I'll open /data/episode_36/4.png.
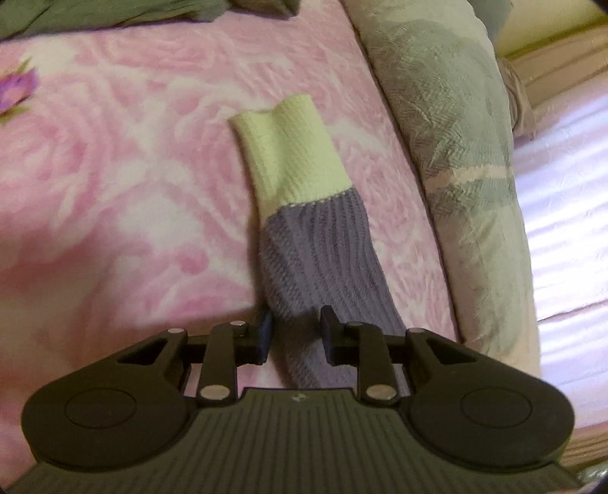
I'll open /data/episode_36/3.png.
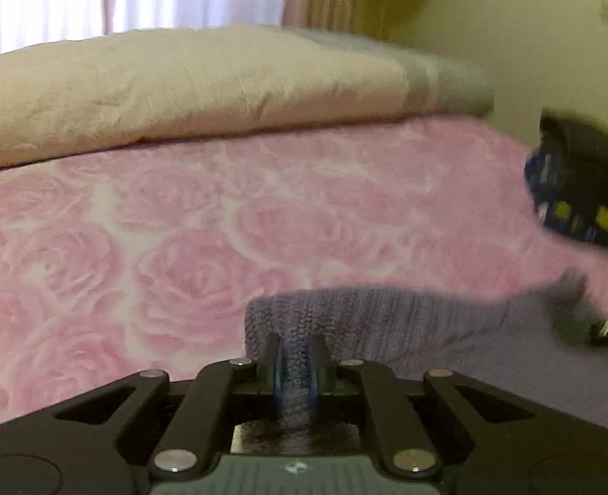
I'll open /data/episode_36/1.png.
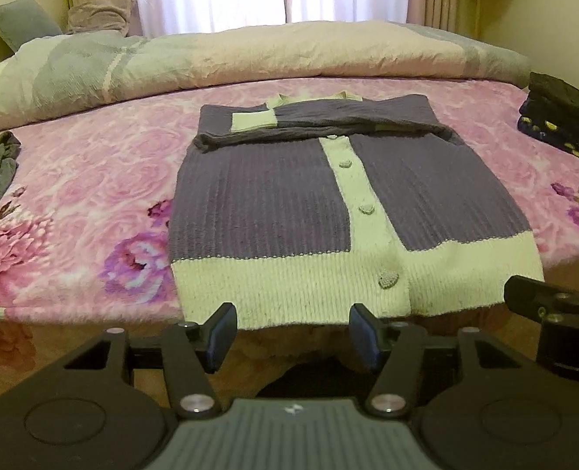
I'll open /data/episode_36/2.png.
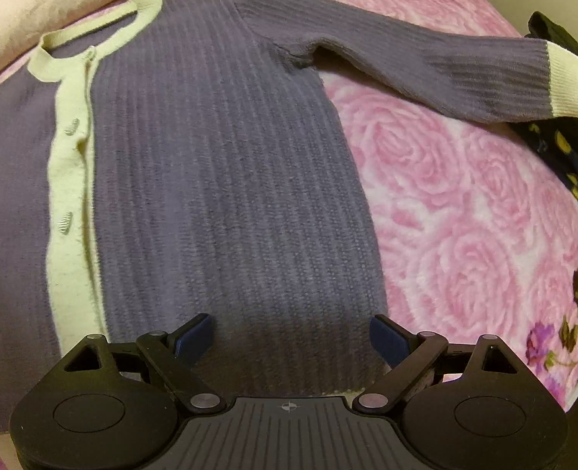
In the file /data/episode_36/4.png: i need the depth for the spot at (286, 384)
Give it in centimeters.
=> Around 14.6cm
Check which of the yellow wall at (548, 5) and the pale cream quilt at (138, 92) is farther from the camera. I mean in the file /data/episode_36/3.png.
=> The yellow wall
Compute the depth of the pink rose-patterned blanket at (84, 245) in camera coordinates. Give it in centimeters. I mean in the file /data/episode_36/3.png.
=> Around 32.3cm
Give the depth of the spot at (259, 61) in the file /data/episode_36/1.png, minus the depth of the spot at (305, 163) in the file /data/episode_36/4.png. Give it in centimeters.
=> 62.1cm
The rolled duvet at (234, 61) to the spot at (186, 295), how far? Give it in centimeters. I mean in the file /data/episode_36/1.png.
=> Around 73.8cm
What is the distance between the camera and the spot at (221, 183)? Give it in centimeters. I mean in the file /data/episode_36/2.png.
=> Around 17.2cm
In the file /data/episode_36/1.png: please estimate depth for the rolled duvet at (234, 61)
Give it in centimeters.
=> Around 79.5cm
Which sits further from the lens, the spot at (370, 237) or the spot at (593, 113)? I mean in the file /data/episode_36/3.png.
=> The spot at (593, 113)
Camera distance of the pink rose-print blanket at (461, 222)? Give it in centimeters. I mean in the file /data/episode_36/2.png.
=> Around 20.3cm
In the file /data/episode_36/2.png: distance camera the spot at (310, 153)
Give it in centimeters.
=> Around 18.8cm
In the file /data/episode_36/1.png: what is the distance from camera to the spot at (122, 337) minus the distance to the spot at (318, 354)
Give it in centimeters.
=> Around -19.7cm
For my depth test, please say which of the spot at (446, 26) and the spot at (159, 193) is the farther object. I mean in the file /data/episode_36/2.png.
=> The spot at (446, 26)
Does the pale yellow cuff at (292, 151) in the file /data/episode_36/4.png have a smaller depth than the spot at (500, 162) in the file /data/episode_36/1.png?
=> Yes
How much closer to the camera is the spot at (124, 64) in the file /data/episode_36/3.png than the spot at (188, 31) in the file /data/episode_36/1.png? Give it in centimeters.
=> 112.9cm
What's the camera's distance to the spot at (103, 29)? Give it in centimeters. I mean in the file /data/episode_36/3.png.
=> Around 130.9cm
